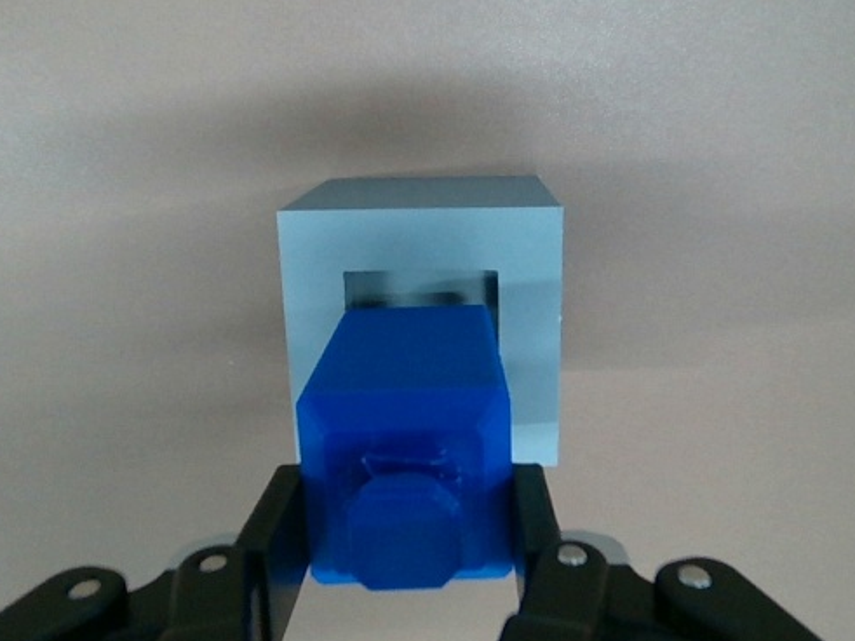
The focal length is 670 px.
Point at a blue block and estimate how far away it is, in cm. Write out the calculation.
Position in the image: (404, 404)
Opposite edges: (301, 450), (508, 444)
Size in pixels = √((508 - 301)² + (450 - 444)²) = 207 px
True size ≈ 4.3 cm
Distance from the camera = focal length × true size / size in pixels = 670 × 4.3 / 207 = 13.9 cm
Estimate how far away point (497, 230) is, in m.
0.215
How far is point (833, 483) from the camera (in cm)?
31.9
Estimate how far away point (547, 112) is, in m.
0.281
